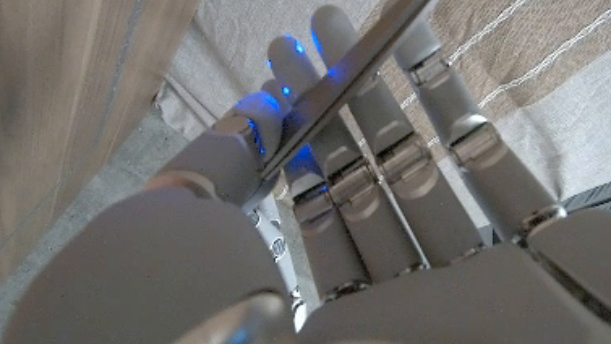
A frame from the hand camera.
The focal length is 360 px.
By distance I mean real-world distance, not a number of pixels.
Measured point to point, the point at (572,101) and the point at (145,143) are 944 mm apart.
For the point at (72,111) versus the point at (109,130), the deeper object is the point at (109,130).
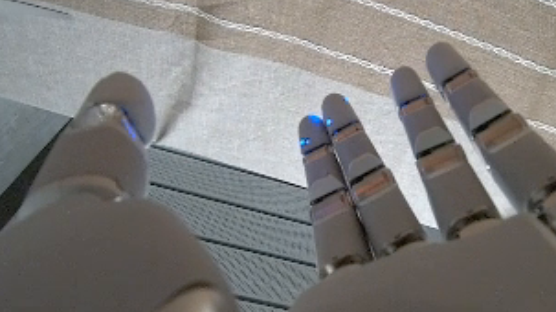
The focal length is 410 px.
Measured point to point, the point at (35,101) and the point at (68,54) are 160 mm apart.
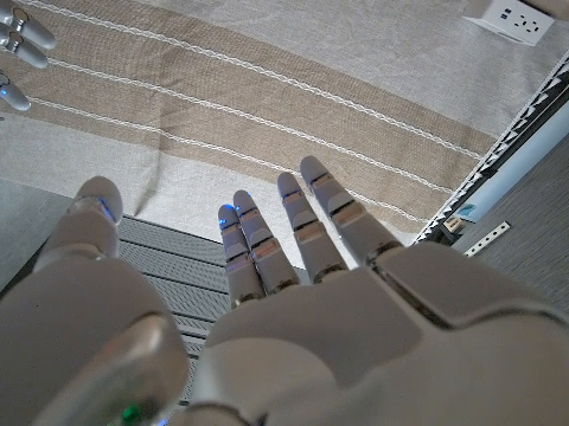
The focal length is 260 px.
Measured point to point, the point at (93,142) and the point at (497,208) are 2019 mm apart.
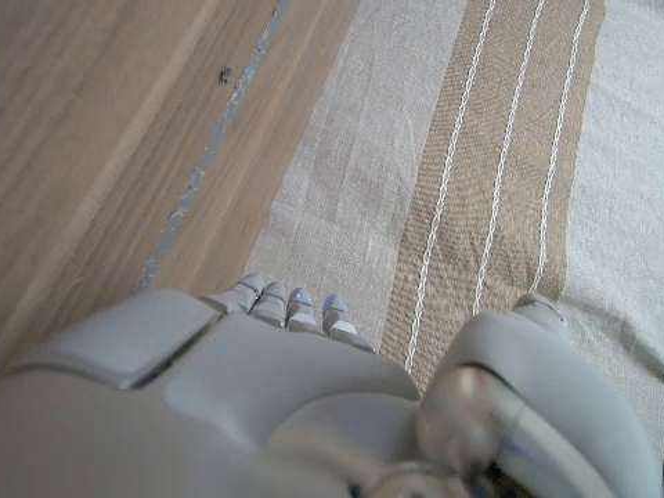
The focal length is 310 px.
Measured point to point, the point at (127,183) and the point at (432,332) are 468 mm apart.
